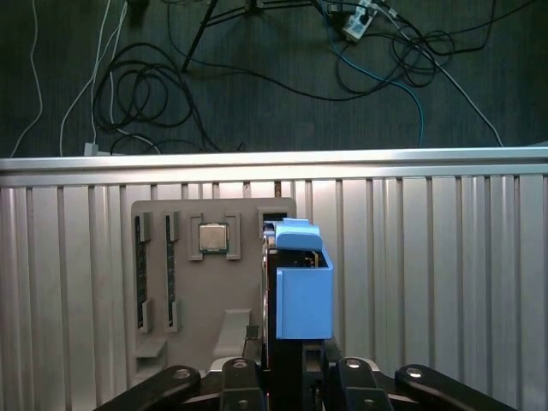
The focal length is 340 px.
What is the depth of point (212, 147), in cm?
127.5
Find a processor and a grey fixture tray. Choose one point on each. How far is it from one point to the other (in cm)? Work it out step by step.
Processor: at (215, 237), depth ≈ 41.6 cm
Grey fixture tray: at (215, 292), depth ≈ 42.9 cm
Difference across the image ≈ 7.1 cm
Depth difference = 42.9 − 41.6 = 1.3 cm
Straight-line distance = √(difference across the image² + depth difference²) = √(7.1² + 1.3²) = 7.2 cm
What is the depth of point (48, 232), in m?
0.429
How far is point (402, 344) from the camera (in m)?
0.445
